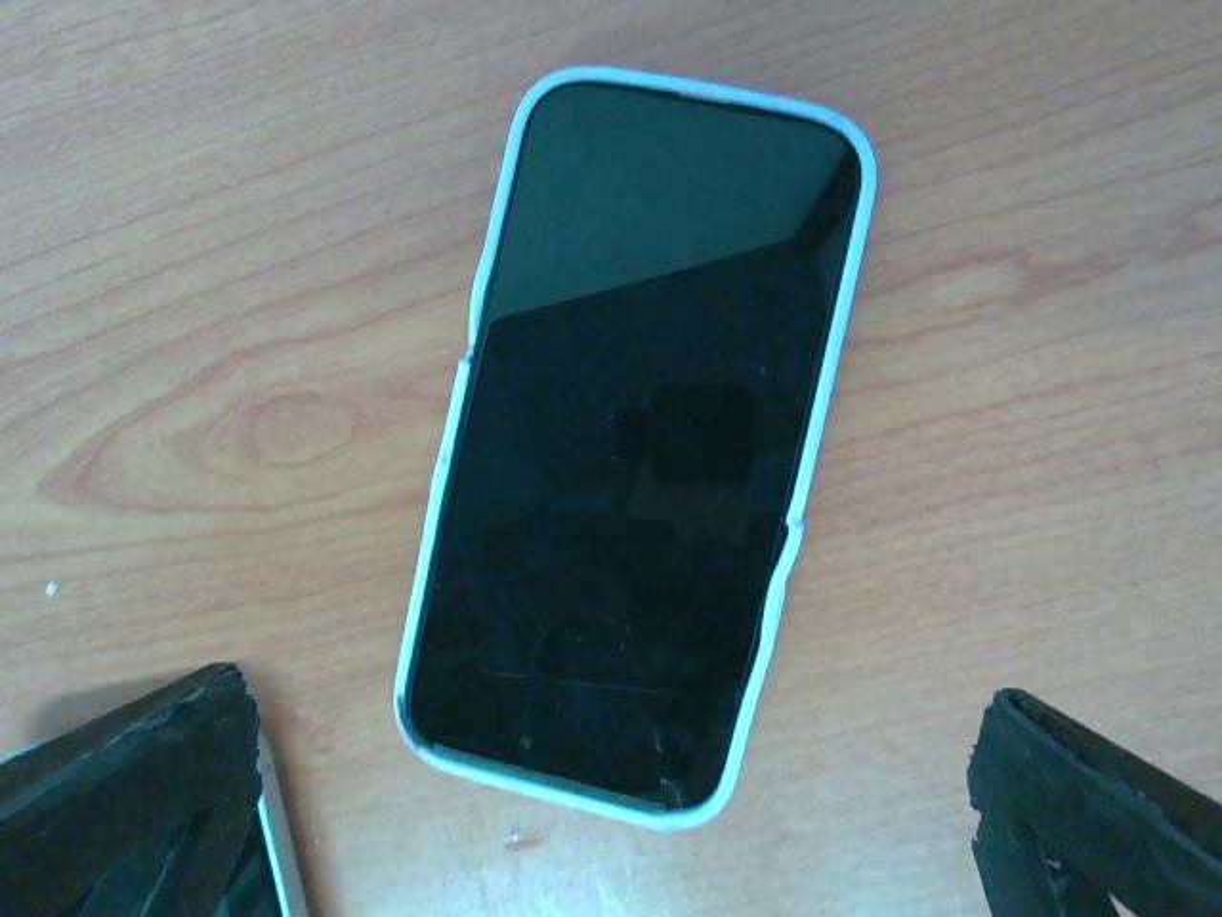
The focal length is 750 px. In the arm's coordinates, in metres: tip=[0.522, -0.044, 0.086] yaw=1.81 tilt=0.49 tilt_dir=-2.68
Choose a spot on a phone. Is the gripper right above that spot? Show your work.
Phone: at (676, 239)
Where the gripper would land: (658, 610)
Error right in the picture ~ 0.005 m
Error up in the picture ~ 0.076 m
Picture right, in the arm's axes = (cos(yaw), sin(yaw)) = (cos(1.81), sin(1.81)) = (-0.237, 0.972)
Picture up, in the arm's axes = (-sin(yaw), cos(yaw)) = (-0.972, -0.237)
Move = error right * picture right + error up * picture up = 0.005 * (-0.237, 0.972) + 0.076 * (-0.972, -0.237) = (-0.075, -0.013) m
New position = tip + move = (0.522, -0.044) + (-0.075, -0.013) = (0.447, -0.057) m
Length of the move = sqrt((-0.075)**2 + (-0.013)**2) = 0.076 m
Lined up (within 0.02 m)? 0.076 >= 0.02, so no
